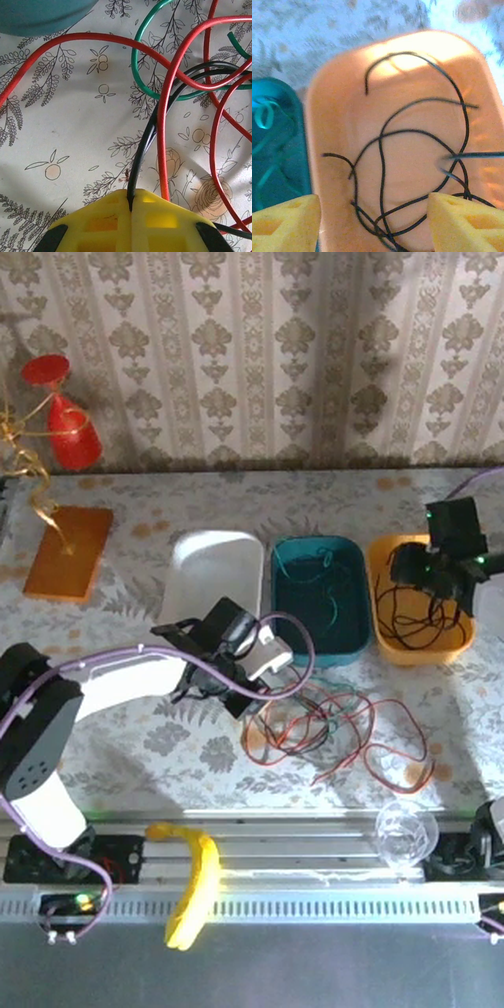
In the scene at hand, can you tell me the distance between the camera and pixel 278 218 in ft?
0.230

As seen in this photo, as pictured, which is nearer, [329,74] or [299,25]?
[329,74]

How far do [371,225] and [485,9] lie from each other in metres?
0.282

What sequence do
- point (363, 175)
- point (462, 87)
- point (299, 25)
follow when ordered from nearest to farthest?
point (462, 87) → point (363, 175) → point (299, 25)

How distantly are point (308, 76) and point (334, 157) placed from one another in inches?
4.89

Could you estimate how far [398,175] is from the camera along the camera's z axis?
22.2 centimetres

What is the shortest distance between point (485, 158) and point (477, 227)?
14.0cm

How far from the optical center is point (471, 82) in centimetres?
18.9

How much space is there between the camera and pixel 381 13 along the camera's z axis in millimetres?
270

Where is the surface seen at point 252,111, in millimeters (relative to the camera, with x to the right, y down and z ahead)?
(-164, -19, 260)

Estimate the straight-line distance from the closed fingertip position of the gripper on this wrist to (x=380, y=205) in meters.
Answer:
0.133

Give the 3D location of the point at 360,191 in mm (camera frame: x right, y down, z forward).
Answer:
(-19, 73, 225)

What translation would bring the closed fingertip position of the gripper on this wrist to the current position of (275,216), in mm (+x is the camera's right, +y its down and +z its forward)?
(-34, -4, -23)

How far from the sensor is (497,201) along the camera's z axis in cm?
18.9

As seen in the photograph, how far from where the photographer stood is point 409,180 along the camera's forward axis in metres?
0.219

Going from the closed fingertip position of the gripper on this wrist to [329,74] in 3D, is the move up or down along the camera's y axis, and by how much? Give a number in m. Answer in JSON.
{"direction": "up", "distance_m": 0.086}

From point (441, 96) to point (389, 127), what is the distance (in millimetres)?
67

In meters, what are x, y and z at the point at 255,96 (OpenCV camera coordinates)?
(-0.140, -0.034, 0.229)

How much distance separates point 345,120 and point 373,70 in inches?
2.65

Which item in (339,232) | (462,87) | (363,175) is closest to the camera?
(339,232)

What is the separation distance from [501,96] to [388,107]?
0.403 feet

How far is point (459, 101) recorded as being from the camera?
0.729ft

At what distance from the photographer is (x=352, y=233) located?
0.208 m

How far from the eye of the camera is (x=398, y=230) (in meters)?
0.211

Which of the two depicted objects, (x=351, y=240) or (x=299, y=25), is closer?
(x=351, y=240)

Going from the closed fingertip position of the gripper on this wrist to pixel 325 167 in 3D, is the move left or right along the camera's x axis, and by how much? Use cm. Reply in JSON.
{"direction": "left", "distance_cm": 4.7}

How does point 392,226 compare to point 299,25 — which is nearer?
point 392,226
